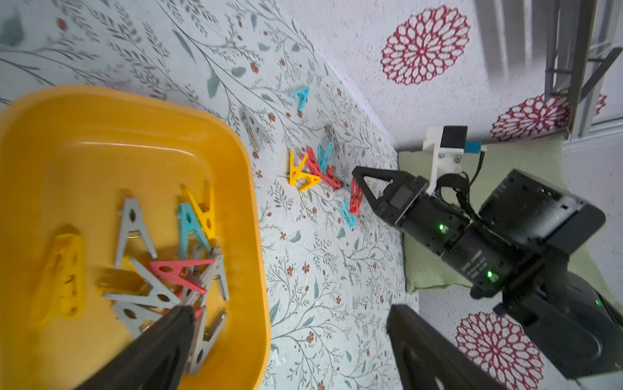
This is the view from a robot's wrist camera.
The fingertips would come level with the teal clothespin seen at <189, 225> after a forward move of 12.2 centimeters.
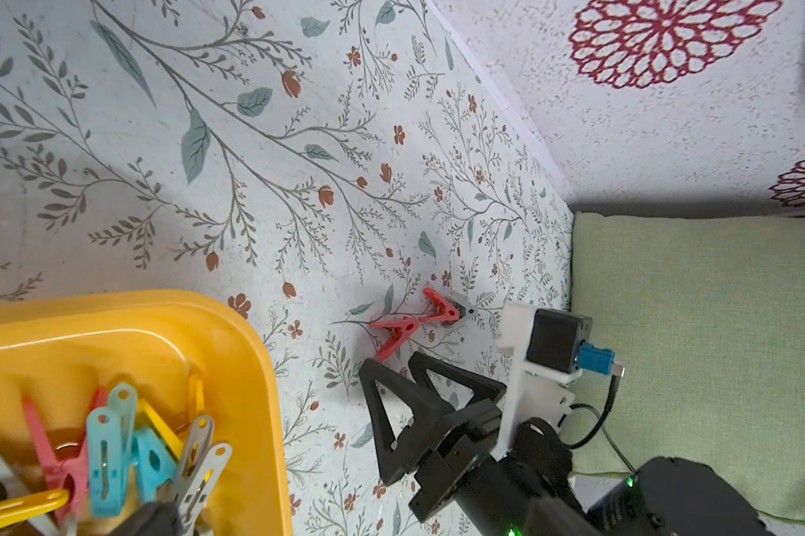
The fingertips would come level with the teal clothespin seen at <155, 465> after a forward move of 8.1 centimeters.
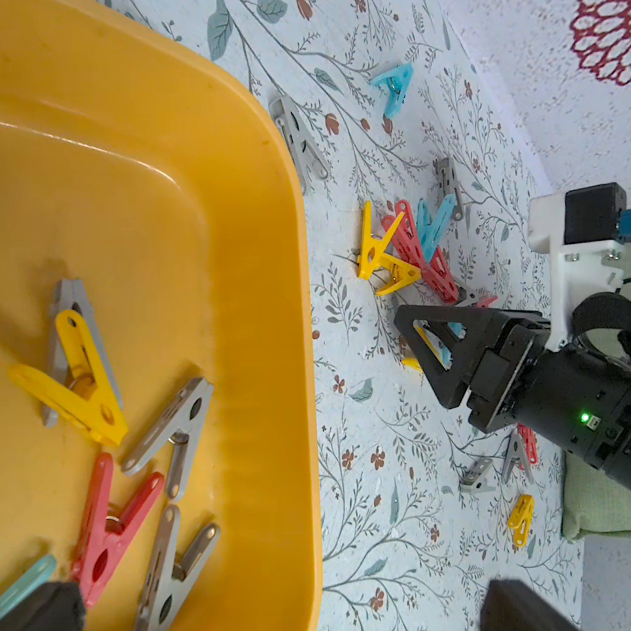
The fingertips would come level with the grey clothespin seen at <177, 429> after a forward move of 10.7 centimeters.
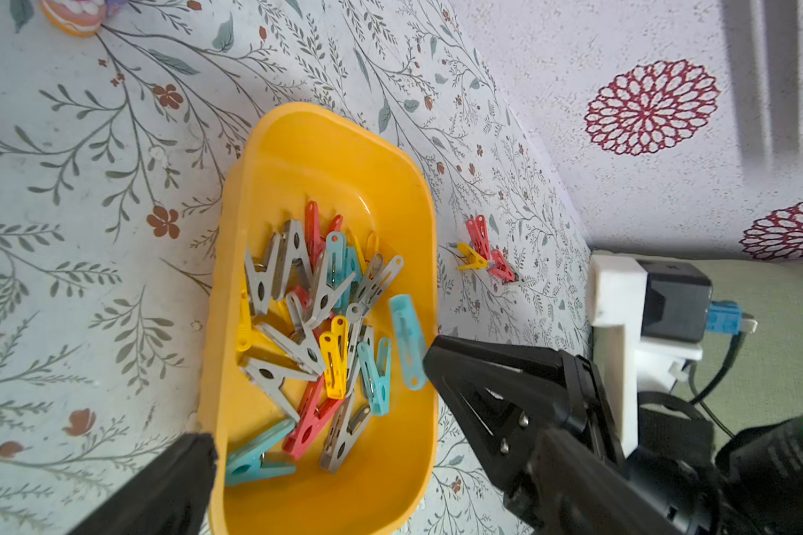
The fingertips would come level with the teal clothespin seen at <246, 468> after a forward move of 7.6 centimeters.
